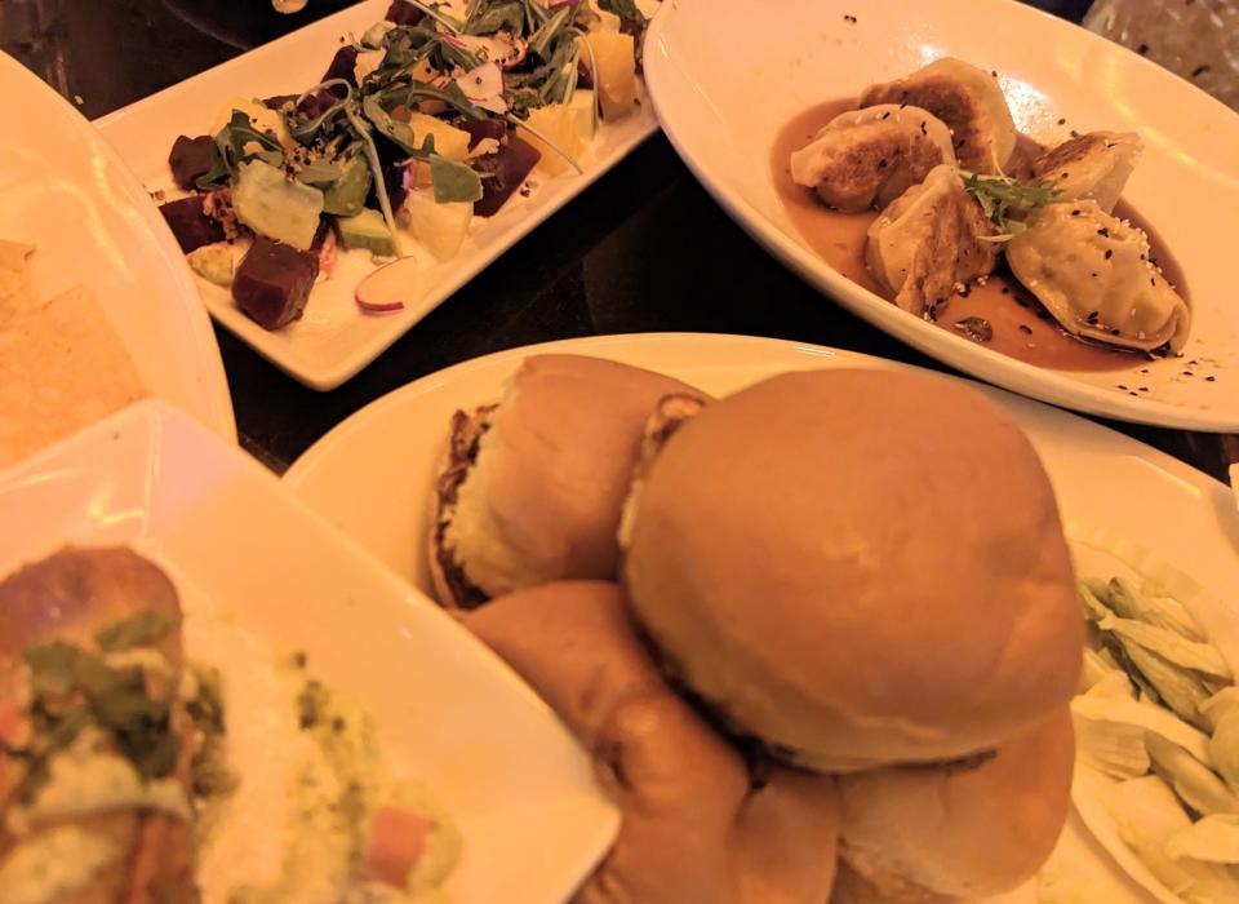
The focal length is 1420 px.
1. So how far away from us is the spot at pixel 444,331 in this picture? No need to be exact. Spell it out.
forty-one centimetres
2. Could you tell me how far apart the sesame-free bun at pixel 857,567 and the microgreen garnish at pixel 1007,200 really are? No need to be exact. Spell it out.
twenty-four centimetres
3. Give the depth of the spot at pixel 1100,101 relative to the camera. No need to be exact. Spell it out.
fifty-four centimetres
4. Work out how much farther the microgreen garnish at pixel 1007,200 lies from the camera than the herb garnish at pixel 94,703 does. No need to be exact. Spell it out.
twenty-two centimetres
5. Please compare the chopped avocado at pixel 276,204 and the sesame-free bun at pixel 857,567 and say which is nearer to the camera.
the sesame-free bun
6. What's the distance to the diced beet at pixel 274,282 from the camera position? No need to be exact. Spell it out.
thirty-nine centimetres
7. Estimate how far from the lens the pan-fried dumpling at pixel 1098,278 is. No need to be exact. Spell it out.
forty-six centimetres
